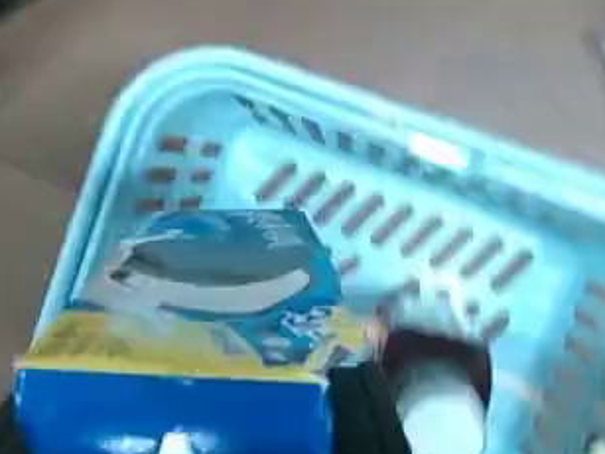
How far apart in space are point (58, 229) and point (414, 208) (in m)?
0.265

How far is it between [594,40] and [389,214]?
0.602 feet

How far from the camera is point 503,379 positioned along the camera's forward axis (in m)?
0.550

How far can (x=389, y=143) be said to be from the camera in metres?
0.380

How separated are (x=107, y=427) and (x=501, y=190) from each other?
1.100 feet

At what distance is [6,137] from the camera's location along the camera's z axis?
567 millimetres

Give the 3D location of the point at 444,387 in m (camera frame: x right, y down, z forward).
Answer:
(0.064, 0.073, 0.363)

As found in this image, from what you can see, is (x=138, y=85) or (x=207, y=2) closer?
(x=138, y=85)

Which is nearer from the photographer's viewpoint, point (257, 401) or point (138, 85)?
point (257, 401)

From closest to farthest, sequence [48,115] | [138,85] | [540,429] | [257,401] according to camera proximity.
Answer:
[257,401] → [138,85] → [540,429] → [48,115]

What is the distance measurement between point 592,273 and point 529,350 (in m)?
0.071

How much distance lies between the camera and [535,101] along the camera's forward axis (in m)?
0.532

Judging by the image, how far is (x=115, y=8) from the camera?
551mm

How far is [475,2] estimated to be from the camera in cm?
52.9

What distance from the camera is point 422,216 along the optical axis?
1.784 ft

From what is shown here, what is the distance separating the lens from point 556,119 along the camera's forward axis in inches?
20.95

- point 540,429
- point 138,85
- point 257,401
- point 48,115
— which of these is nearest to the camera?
point 257,401

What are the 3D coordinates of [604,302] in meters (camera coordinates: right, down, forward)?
(0.183, 0.045, 0.483)

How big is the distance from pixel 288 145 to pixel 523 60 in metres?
0.173

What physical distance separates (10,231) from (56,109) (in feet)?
0.329

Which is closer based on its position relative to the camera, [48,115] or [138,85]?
[138,85]

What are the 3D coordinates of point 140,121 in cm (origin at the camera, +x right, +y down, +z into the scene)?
(-8.2, -5.3, 37.8)

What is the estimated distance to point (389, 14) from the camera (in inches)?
21.05
